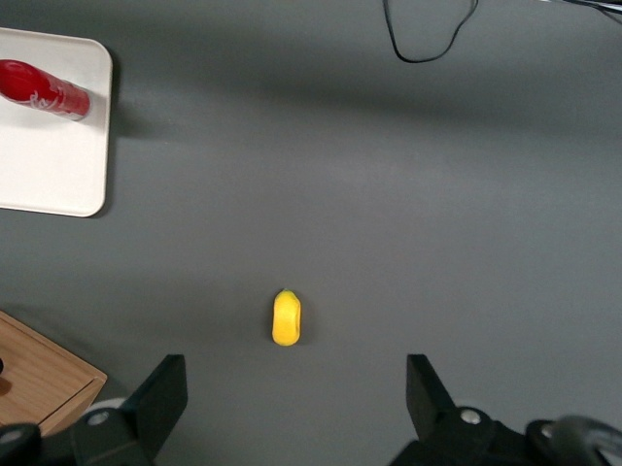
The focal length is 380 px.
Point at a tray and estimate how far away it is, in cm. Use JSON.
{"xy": [48, 146], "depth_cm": 57.8}
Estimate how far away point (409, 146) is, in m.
0.590
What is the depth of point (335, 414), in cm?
63.5
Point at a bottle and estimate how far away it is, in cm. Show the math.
Pixel: (44, 89)
Edge pixels: (34, 108), (49, 74)
Size in the image = sqrt((49 - 34)^2 + (108 - 74)^2) = 37 px
Real size ≈ 4.8 cm
Depth = focal length * real size / size in the image = 380 * 4.8 / 37 = 49.3 cm
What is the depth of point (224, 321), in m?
0.613
